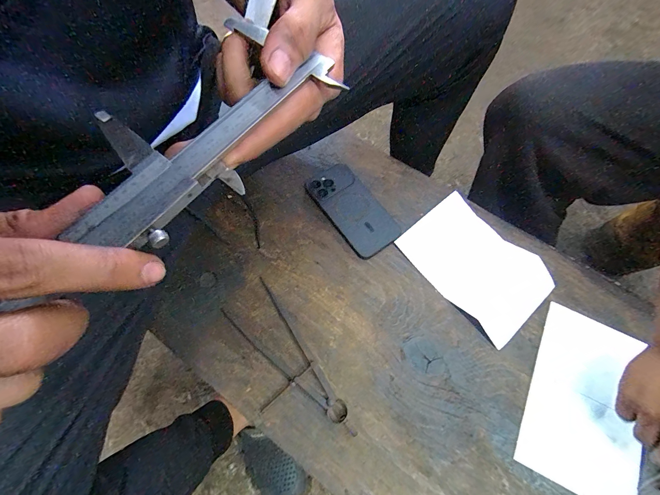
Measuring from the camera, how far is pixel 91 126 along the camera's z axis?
0.34m

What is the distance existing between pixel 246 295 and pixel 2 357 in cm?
35.0

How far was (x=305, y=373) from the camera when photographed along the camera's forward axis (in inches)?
15.41

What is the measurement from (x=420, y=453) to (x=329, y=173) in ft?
1.38

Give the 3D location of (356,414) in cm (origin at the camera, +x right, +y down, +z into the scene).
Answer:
(3.4, 21.5, 38.1)

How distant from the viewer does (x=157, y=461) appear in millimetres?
340

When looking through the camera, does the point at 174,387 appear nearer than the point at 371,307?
No

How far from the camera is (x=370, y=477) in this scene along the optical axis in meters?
0.36

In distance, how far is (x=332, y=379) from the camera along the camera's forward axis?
15.56 inches

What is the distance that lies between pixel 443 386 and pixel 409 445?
0.09m

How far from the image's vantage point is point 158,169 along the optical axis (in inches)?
5.34

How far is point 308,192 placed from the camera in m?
0.49

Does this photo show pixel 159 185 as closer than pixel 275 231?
Yes

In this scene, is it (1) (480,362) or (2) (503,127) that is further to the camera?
(2) (503,127)

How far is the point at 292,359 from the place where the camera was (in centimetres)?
39.9

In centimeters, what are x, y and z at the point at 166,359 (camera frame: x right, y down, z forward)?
(-37.3, 25.6, 67.7)

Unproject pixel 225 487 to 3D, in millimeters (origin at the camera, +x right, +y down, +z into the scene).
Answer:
(-211, 483, 597)

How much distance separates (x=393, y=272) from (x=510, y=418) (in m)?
0.24

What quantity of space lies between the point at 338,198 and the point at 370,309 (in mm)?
186

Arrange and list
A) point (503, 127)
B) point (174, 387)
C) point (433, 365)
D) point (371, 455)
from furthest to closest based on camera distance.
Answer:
point (174, 387)
point (503, 127)
point (433, 365)
point (371, 455)

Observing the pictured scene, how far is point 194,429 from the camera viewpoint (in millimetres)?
409

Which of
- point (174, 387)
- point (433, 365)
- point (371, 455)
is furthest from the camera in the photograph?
point (174, 387)

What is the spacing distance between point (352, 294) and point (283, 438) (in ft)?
0.66
